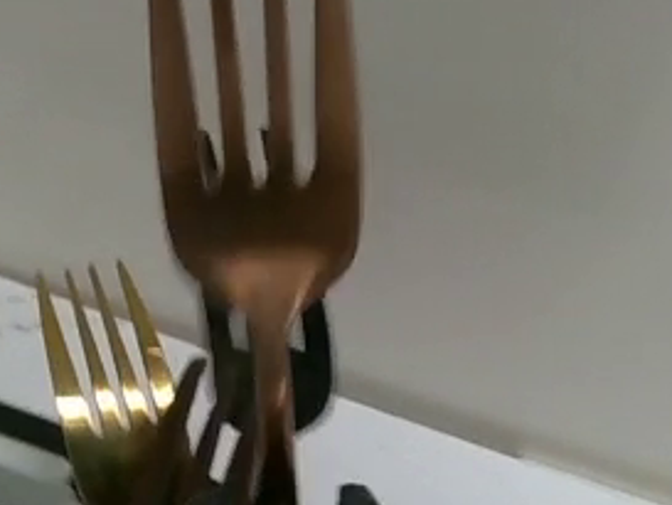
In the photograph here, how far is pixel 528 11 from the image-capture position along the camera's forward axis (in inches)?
11.12

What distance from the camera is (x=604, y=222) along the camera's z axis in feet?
1.03

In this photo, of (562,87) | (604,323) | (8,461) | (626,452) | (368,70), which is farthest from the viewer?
(626,452)

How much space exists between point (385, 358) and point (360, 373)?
0.050ft

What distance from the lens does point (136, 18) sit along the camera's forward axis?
0.33 metres

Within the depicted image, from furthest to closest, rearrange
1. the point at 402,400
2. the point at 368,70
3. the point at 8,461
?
the point at 402,400, the point at 368,70, the point at 8,461

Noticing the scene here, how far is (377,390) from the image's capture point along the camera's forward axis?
39.8 centimetres

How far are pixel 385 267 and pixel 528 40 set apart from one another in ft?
0.34

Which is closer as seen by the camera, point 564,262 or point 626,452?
point 564,262

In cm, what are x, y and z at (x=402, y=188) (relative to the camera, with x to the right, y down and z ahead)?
(2.2, -2.1, 33.4)

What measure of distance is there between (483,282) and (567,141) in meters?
0.06

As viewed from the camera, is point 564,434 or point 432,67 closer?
point 432,67

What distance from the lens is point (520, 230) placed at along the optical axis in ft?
1.07

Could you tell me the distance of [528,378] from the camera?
366 millimetres

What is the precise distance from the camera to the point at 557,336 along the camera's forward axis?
348 millimetres

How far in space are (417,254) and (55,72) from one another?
5.69 inches

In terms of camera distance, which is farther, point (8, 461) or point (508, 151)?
point (508, 151)

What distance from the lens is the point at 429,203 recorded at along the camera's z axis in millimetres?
333

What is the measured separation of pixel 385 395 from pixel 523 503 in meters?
0.07

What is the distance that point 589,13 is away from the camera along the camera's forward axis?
27.6 centimetres

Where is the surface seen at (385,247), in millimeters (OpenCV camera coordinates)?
(18, -1, 352)

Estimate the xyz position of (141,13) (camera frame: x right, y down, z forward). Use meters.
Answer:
(-0.064, -0.077, 0.329)
